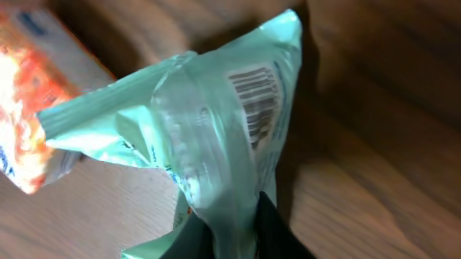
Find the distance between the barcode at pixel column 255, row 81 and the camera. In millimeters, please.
roughly 70 mm
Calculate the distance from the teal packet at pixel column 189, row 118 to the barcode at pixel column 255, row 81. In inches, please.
roughly 0.9 in
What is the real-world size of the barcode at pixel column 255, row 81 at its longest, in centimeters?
roughly 2.0 cm
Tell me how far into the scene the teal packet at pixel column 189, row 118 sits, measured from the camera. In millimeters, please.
roughly 64 mm
